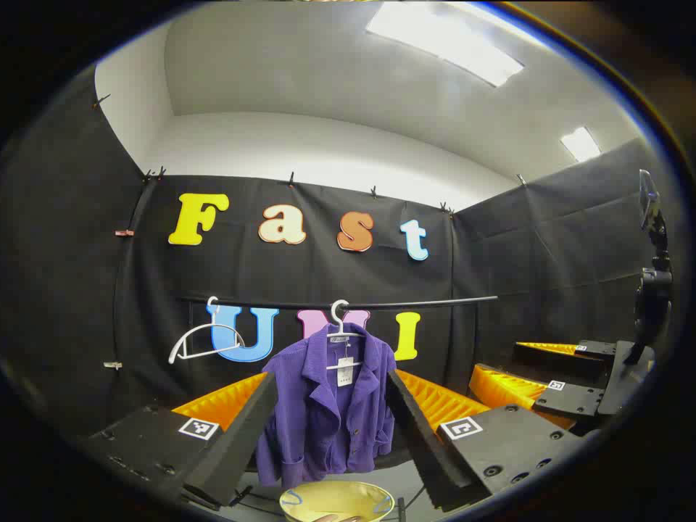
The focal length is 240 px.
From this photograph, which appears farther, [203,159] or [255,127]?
[255,127]

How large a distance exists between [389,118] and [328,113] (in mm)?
661

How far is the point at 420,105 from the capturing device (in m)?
1.721

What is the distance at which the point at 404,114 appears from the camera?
1.893m

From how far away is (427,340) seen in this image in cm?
116.8

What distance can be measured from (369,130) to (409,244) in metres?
1.719

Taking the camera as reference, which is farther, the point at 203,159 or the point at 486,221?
the point at 203,159

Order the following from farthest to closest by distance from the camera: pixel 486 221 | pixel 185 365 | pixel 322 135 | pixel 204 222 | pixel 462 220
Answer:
1. pixel 322 135
2. pixel 462 220
3. pixel 486 221
4. pixel 204 222
5. pixel 185 365

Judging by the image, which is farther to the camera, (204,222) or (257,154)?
(257,154)

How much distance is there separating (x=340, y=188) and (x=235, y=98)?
1.820m

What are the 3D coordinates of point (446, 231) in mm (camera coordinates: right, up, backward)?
(671, 225, -1459)

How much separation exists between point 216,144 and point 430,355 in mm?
2434

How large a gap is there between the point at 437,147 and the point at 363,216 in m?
1.825

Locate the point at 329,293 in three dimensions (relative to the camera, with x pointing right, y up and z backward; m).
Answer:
(-0.086, -0.173, -1.082)

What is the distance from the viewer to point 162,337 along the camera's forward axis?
2.454 feet

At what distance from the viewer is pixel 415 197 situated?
154.9cm

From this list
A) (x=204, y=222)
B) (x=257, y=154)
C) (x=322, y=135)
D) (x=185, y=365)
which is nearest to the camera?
(x=185, y=365)

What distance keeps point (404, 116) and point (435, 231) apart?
5.140 ft

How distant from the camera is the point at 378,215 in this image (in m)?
1.331

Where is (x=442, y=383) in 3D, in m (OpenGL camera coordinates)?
(0.578, -0.815, -1.119)

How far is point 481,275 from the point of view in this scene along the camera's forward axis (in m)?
1.161

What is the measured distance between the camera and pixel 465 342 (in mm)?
1140

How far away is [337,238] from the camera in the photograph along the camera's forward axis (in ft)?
3.921
